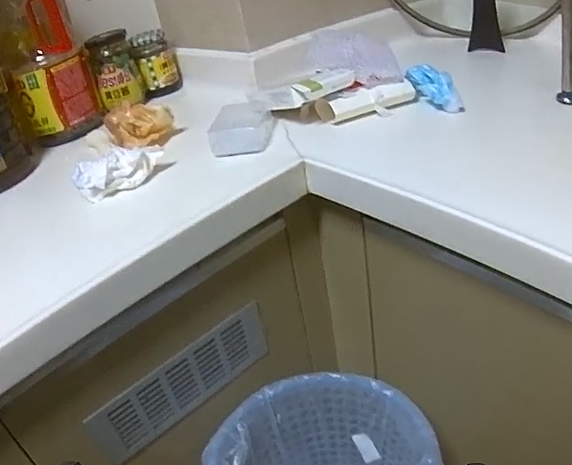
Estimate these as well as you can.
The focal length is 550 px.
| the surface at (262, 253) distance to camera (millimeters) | 584 |
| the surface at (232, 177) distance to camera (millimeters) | 551 |
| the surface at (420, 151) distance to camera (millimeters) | 534 |
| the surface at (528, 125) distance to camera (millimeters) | 559 |
